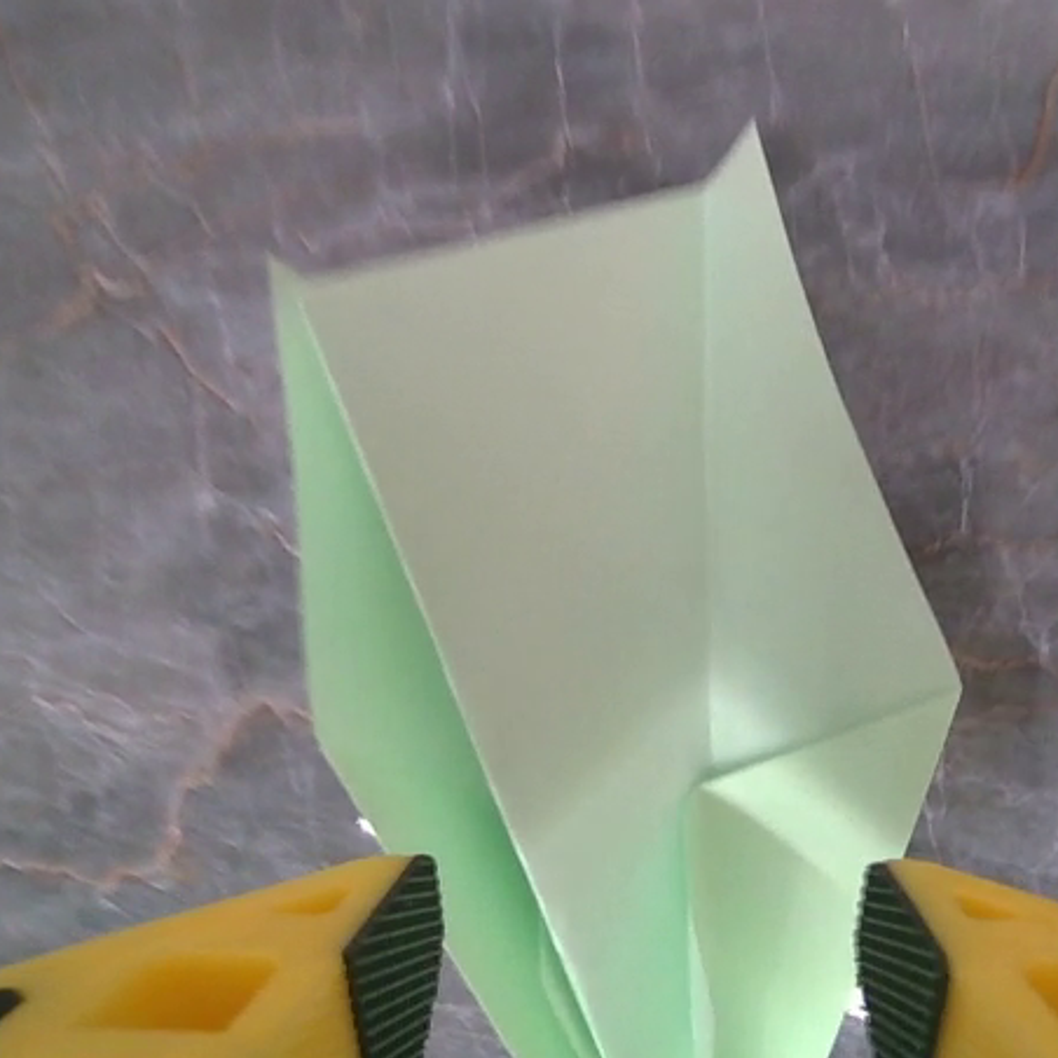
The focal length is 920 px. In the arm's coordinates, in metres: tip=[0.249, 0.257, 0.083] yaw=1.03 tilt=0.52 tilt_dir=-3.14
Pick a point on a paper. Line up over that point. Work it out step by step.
Paper: pixel (630, 672)
Where the gripper would land: (755, 762)
Offset right in the image ≈ -0.019 m
Offset up in the image ≈ 0.016 m
Image right, in the arm's axes = (cos(yaw), sin(yaw)) = (cos(1.03), sin(1.03)) = (0.515, 0.857)
Image up, in the arm's axes = (-sin(yaw), cos(yaw)) = (-0.857, 0.515)
Move = offset right × image right + offset up × image up = -0.019 × (0.515, 0.857) + 0.016 × (-0.857, 0.515) = (-0.023, -0.008) m
Goal = tip + move = (0.249, 0.257) + (-0.023, -0.008) = (0.226, 0.249) m
Length of the move = √((-0.023)² + (-0.008)²) = 0.024 m
Lined up to begin with (within 0.02 m)? 0.024 ≥ 0.02, so no
